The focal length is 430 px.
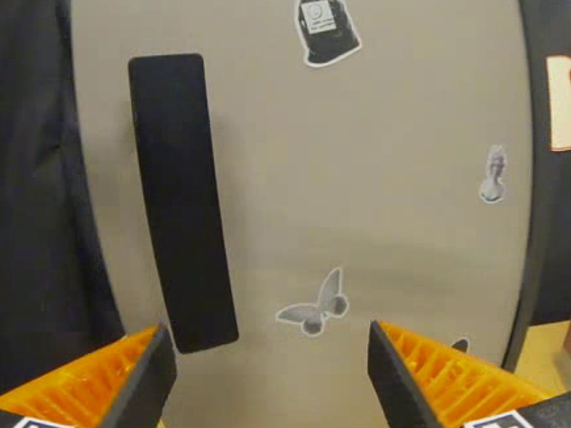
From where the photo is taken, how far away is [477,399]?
3.83 inches

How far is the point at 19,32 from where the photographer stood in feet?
2.821

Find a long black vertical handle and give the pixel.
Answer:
(183,202)

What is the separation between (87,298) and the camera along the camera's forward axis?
3.658 feet

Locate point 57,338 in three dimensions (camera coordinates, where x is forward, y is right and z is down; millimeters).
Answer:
(1012, -607, 410)

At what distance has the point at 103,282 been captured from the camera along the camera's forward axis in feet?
3.596

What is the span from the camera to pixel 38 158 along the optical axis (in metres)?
0.972

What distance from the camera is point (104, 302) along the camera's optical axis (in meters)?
1.111

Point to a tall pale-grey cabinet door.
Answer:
(294, 121)

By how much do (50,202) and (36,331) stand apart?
0.398 meters

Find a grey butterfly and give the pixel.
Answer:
(317, 313)

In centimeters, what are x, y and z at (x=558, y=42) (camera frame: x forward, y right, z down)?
(93.8, 77.7, -51.3)

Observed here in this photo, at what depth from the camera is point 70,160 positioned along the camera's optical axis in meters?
1.037

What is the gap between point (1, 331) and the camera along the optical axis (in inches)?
34.13
